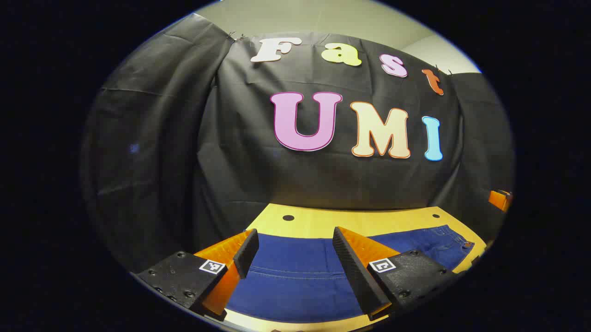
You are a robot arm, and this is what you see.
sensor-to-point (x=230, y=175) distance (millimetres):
852
